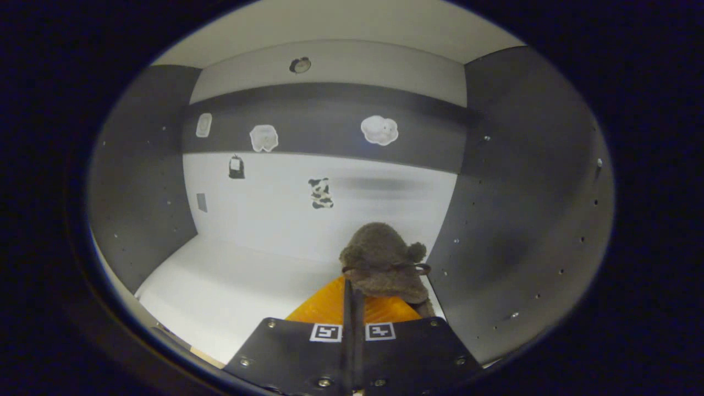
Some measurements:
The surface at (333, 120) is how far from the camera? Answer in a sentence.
I'd say 0.213 metres.
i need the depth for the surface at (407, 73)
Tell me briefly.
Somewhere near 0.179 metres.
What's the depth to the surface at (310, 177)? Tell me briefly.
Close to 0.246 metres.
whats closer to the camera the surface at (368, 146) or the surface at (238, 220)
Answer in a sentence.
It's the surface at (368, 146).
